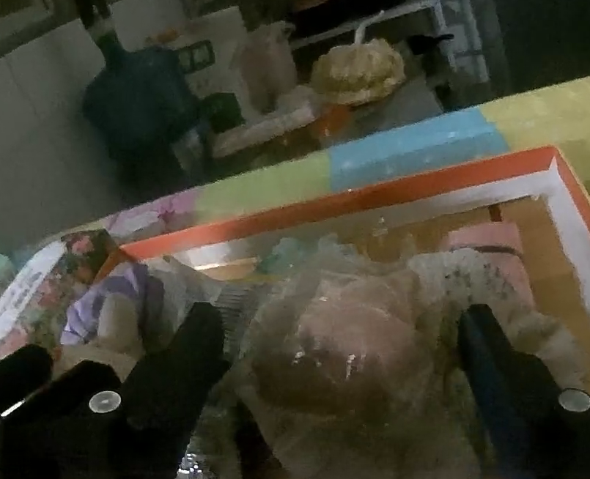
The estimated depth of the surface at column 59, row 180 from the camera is 883 mm.
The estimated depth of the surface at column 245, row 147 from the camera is 998 mm.
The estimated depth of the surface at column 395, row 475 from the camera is 106 mm.
